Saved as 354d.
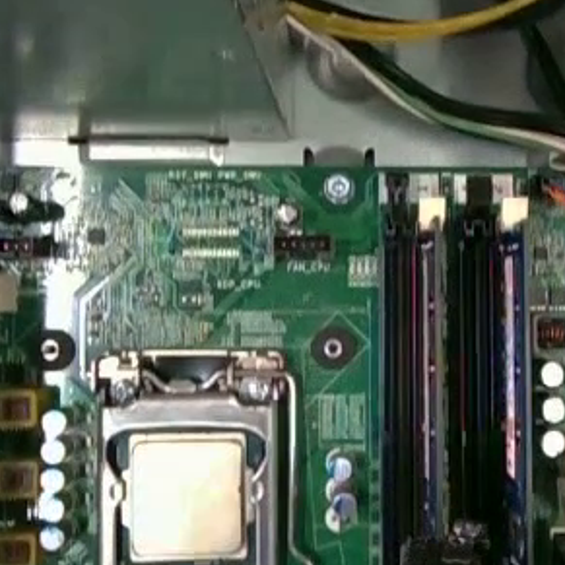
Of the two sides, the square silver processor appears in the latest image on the left.
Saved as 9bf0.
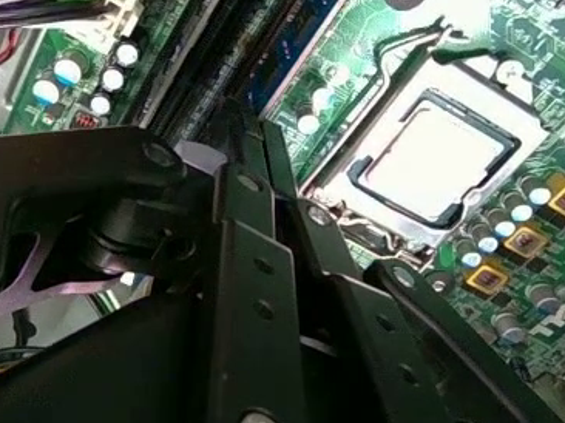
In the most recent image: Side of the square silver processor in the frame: right.
